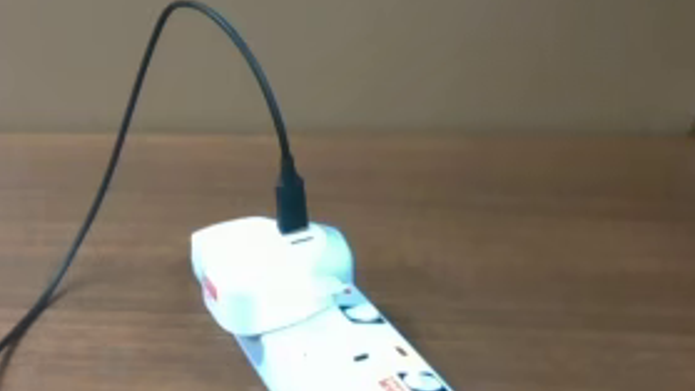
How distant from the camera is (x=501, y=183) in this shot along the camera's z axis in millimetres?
579

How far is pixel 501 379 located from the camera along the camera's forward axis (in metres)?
0.40

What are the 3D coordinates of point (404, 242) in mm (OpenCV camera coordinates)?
(34, 28, 503)

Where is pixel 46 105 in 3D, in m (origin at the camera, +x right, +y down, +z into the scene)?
(-0.242, -0.072, 0.633)

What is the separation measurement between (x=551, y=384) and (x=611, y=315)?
72mm

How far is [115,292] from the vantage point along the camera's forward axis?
1.466ft

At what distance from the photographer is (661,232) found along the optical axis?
52.2 centimetres

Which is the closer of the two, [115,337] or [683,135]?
[115,337]

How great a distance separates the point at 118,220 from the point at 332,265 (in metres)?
0.19

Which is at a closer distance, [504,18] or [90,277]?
[90,277]

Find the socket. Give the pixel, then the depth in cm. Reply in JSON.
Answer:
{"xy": [345, 382], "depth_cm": 35.1}

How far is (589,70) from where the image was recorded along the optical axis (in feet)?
2.10

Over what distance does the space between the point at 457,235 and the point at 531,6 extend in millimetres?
206

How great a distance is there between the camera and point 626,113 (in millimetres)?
659

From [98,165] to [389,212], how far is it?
0.22 meters

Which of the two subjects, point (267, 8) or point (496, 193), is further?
point (267, 8)

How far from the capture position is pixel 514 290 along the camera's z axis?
0.46 meters

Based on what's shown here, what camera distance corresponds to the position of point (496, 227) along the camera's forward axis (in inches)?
20.54
